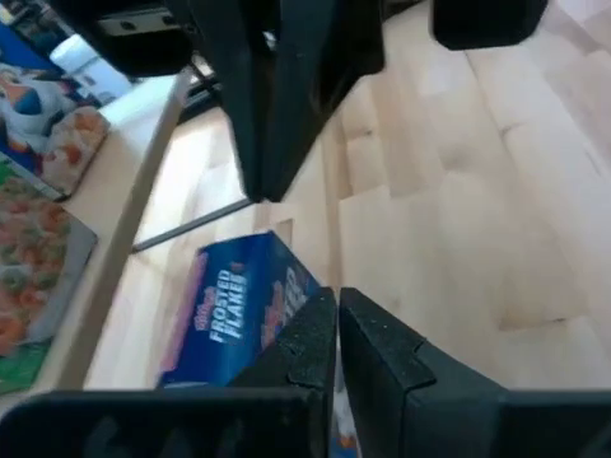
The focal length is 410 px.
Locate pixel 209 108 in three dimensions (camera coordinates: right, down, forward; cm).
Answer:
(-14.1, -17.6, 60.4)

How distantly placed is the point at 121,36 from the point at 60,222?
8.5 centimetres

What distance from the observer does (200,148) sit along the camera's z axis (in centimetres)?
53.6

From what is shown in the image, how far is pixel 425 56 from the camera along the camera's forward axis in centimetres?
41.5

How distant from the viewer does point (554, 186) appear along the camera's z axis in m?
0.260

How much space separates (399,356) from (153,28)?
6.79 inches

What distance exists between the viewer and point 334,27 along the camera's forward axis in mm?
137

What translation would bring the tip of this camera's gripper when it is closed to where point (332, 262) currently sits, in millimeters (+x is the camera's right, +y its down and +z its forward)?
(12, 5, 201)

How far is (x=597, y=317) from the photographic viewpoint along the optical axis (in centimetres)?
20.5

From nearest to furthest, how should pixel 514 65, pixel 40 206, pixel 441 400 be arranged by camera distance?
pixel 441 400, pixel 40 206, pixel 514 65

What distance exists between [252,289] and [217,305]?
1.5 cm

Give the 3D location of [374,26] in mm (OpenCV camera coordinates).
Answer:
(25, -73, 150)

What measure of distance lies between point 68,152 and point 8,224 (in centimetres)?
10.4

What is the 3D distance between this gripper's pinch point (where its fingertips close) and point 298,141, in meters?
0.059

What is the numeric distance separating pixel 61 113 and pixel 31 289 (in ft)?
0.452

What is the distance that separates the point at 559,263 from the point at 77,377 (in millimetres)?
242

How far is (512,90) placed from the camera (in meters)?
0.328

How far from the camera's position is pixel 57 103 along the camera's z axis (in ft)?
0.806

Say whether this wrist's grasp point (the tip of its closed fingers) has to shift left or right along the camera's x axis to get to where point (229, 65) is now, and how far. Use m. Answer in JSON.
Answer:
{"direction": "left", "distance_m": 0.034}

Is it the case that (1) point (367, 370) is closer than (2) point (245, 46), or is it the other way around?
(1) point (367, 370)

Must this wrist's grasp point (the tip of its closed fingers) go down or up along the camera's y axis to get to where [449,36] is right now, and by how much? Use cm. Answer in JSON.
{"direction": "up", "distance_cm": 9.8}

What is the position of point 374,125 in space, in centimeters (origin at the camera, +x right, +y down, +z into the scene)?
(6.5, -9.7, 38.7)

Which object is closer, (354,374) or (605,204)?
(354,374)

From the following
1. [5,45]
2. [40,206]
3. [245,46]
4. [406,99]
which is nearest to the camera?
[245,46]

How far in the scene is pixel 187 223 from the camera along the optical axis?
0.441 metres

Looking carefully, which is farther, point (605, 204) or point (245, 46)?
point (605, 204)

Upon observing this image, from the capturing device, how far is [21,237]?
0.156 m
